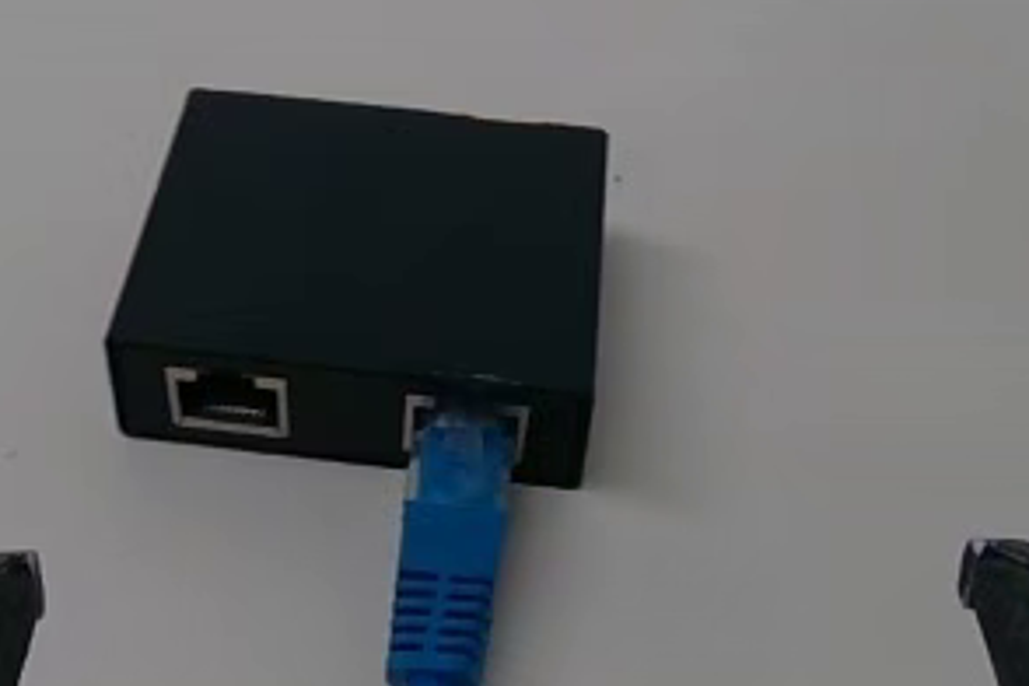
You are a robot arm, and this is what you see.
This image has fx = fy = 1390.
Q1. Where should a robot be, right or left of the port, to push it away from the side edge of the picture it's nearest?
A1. Left

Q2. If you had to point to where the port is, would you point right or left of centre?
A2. Left

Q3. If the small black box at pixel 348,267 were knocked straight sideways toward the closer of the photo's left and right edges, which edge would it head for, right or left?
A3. Left

